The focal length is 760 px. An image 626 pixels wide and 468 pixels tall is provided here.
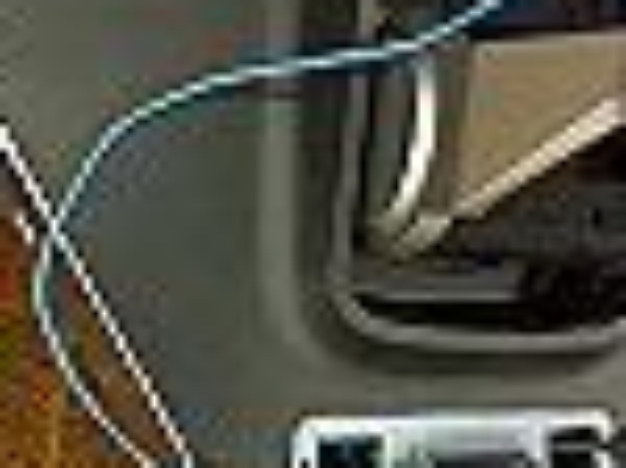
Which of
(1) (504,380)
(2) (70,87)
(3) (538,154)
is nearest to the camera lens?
(3) (538,154)

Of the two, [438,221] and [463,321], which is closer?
[438,221]

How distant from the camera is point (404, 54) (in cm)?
35.9

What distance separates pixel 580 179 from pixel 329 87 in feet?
0.48

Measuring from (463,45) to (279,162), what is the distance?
11.5cm

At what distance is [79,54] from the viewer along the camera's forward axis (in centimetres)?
38.2

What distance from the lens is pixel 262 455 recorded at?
1.398 feet

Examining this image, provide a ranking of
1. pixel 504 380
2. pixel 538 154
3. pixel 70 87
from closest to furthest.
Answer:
pixel 538 154 < pixel 70 87 < pixel 504 380

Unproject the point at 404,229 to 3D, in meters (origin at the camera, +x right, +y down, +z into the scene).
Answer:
(0.044, -0.002, 0.371)

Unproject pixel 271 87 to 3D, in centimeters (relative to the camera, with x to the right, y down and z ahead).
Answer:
(-2.2, -7.7, 40.1)

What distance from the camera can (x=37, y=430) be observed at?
2.306 feet

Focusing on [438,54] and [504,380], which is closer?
[438,54]

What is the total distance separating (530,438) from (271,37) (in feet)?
0.96

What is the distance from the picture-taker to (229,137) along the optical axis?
1.312 ft

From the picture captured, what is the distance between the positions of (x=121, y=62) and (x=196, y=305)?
13.2 cm

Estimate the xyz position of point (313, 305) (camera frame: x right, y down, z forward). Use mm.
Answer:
(-1, 39, 415)

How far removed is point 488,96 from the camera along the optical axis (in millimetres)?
326

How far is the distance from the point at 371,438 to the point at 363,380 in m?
0.04

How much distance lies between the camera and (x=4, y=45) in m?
0.37

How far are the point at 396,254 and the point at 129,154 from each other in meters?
0.15

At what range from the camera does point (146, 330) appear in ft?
1.30

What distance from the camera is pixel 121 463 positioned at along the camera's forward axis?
73.2cm

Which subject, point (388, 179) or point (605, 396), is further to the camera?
point (605, 396)
